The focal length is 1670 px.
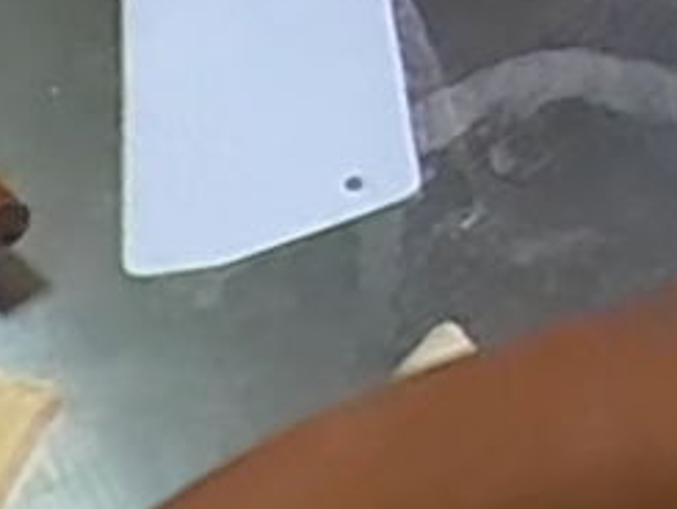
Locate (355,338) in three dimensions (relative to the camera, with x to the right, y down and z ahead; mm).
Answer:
(5, 28, 558)

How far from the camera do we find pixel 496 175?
569 mm

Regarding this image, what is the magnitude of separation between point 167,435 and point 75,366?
3.9 centimetres

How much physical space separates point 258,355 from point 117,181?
88mm

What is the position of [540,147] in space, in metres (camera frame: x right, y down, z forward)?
(0.069, -0.037, 0.577)

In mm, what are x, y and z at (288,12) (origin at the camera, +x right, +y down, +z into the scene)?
(-19, -93, 640)

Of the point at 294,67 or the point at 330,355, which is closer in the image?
the point at 330,355

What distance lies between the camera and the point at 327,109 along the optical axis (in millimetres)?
603

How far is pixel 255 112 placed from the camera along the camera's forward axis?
1.988 feet

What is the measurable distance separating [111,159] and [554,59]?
16.6 centimetres

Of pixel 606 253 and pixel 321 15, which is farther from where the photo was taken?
pixel 321 15

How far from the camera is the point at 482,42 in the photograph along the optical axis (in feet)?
2.018

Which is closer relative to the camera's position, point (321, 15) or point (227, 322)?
point (227, 322)

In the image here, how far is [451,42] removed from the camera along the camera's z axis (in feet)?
2.025

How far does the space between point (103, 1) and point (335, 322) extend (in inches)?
7.29

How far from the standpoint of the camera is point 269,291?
56.5 centimetres

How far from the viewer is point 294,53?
2.049 ft

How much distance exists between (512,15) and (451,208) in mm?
99

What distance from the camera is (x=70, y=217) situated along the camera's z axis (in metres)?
0.594

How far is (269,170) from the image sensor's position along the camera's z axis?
588 millimetres

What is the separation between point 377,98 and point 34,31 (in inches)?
5.96
